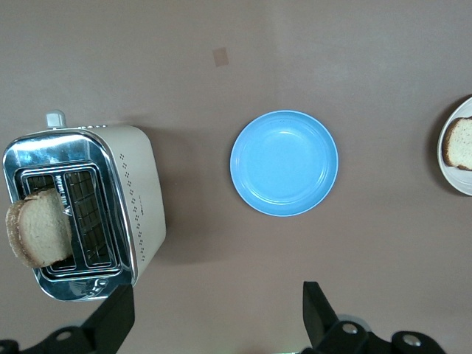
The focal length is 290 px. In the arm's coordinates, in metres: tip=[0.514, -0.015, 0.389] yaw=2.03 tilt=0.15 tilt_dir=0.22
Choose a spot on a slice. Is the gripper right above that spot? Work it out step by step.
Slice: at (38, 226)
Going straight down, the gripper lands at: (239, 165)
Offset right in the image ≈ -0.257 m
Offset up in the image ≈ -0.040 m
Image right, in the arm's axes = (cos(yaw), sin(yaw)) = (cos(2.03), sin(2.03)) = (-0.443, 0.896)
Image up, in the arm's axes = (-sin(yaw), cos(yaw)) = (-0.896, -0.443)
Move = offset right × image right + offset up × image up = -0.257 × (-0.443, 0.896) + (-0.040) × (-0.896, -0.443) = (0.150, -0.213) m
Goal = tip + move = (0.514, -0.015) + (0.150, -0.213) = (0.664, -0.228) m
Length of the move = √(0.150² + (-0.213)²) = 0.261 m
Lined up (within 0.02 m)? 0.261 ≥ 0.02, so no
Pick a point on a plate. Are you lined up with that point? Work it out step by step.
Plate: at (284, 161)
Going straight down, the gripper lands at: (239, 165)
Offset right in the image ≈ 0.084 m
Offset up in the image ≈ 0.004 m
Image right, in the arm's axes = (cos(yaw), sin(yaw)) = (cos(2.03), sin(2.03)) = (-0.443, 0.896)
Image up, in the arm's axes = (-sin(yaw), cos(yaw)) = (-0.896, -0.443)
Move = offset right × image right + offset up × image up = 0.084 × (-0.443, 0.896) + 0.004 × (-0.896, -0.443) = (-0.041, 0.073) m
Goal = tip + move = (0.514, -0.015) + (-0.041, 0.073) = (0.473, 0.058) m
Length of the move = √((-0.041)² + 0.073²) = 0.084 m
Lined up (within 0.02 m)? 0.084 ≥ 0.02, so no
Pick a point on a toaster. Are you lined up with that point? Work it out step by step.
Toaster: at (100, 169)
Going straight down, the gripper lands at: (239, 165)
Offset right in the image ≈ -0.177 m
Offset up in the image ≈ 0.030 m
Image right, in the arm's axes = (cos(yaw), sin(yaw)) = (cos(2.03), sin(2.03)) = (-0.443, 0.896)
Image up, in the arm's axes = (-sin(yaw), cos(yaw)) = (-0.896, -0.443)
Move = offset right × image right + offset up × image up = -0.177 × (-0.443, 0.896) + 0.030 × (-0.896, -0.443) = (0.052, -0.172) m
Goal = tip + move = (0.514, -0.015) + (0.052, -0.172) = (0.566, -0.187) m
Length of the move = √(0.052² + (-0.172)²) = 0.180 m
Lined up (within 0.02 m)? 0.180 ≥ 0.02, so no
